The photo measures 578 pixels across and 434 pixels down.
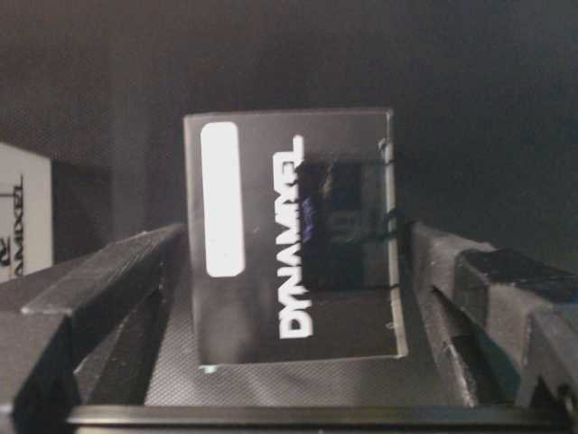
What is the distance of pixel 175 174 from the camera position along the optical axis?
0.181m

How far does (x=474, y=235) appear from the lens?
0.184 meters

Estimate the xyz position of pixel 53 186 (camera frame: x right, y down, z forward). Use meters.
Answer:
(-0.071, -0.012, 0.179)

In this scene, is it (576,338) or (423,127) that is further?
(423,127)

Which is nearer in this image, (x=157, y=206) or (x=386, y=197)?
(x=386, y=197)

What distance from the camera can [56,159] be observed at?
0.180m

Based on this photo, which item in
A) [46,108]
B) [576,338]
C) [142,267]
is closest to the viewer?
[576,338]

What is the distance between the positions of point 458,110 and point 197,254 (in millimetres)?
99

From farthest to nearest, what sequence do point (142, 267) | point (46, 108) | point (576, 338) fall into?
1. point (46, 108)
2. point (142, 267)
3. point (576, 338)

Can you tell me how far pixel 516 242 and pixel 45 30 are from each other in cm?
16.0

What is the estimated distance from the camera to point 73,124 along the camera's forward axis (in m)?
0.180

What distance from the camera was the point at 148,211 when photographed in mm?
180

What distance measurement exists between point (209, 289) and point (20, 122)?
9.3cm

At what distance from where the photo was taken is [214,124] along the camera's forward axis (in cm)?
12.9

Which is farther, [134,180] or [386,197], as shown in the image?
[134,180]

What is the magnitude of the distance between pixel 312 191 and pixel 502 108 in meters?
0.087

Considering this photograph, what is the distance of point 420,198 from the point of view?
7.21 inches

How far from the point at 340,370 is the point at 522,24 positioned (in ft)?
0.402

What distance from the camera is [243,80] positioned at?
0.596 ft

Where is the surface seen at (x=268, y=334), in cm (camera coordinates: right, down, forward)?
(-0.4, 2.4, 13.0)

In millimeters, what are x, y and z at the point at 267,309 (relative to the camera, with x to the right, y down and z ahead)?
(-4, 19, 130)

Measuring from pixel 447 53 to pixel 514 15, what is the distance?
0.081 feet

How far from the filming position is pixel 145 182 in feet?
0.592
